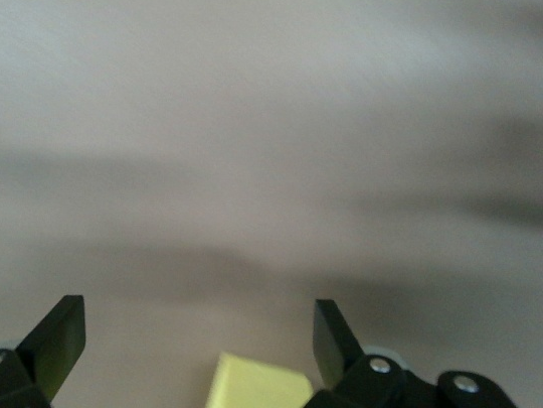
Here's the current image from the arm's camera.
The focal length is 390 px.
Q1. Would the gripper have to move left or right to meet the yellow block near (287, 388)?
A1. right

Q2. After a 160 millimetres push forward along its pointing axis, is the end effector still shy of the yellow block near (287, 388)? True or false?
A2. false

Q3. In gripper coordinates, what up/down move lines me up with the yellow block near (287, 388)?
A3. down by 102 millimetres

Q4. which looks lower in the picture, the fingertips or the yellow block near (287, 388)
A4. the yellow block near (287, 388)

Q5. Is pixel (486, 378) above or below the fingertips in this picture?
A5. below

